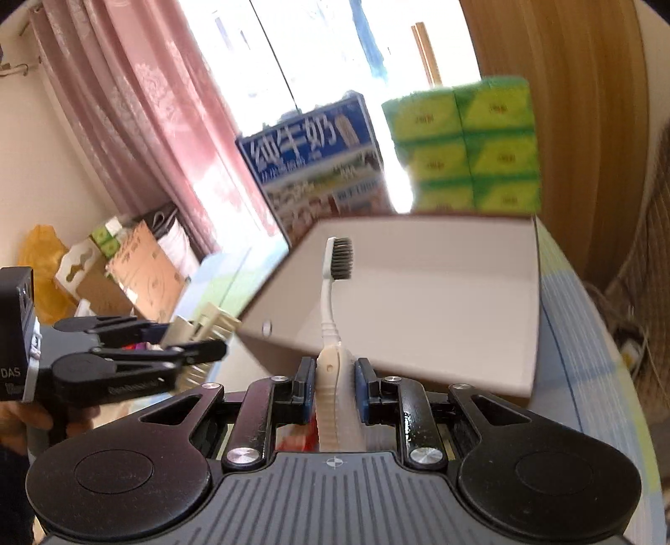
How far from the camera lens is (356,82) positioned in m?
1.63

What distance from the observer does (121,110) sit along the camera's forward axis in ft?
3.82

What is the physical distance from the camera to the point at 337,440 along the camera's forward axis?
4.17 inches

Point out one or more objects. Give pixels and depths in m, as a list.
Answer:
- toothbrush (335, 268): 0.169 m

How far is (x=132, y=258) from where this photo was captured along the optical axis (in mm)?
1153

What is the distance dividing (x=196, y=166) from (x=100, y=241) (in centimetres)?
63.7

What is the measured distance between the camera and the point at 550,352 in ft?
1.05

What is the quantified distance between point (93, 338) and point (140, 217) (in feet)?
5.98

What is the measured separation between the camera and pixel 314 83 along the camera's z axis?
146.6cm

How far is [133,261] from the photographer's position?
1.15m

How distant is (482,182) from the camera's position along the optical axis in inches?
19.65

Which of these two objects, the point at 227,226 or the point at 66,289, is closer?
the point at 66,289

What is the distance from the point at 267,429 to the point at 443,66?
3.106ft

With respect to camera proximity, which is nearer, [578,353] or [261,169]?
[578,353]

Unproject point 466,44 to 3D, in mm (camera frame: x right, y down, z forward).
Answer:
(257, -476, 426)

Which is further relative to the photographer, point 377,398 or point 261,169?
point 261,169

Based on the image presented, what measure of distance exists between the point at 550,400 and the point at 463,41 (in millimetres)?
639

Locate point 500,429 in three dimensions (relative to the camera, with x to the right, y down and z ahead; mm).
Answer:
(39, 33, 61)
